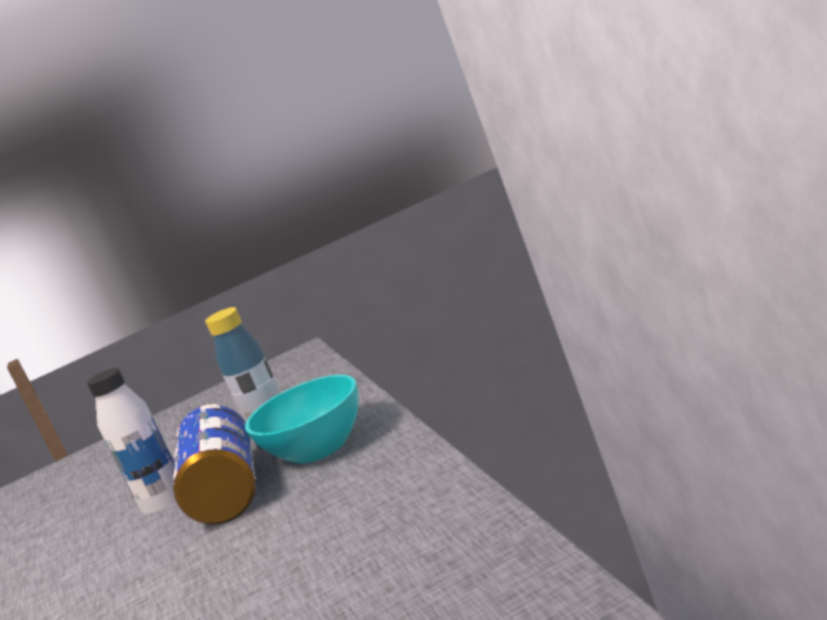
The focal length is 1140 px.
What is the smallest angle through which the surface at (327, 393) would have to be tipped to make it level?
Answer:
69°.
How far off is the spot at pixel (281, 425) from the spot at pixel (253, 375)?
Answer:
5 centimeters.
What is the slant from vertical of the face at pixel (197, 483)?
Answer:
0°.
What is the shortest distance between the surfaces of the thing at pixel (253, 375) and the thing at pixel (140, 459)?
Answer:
7 centimeters.
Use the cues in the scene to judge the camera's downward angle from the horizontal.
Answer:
17°.
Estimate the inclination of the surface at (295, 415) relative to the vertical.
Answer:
30°.
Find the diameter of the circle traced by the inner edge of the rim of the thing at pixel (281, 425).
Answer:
10 centimeters.
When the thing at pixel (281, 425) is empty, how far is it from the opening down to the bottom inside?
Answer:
4 centimeters.
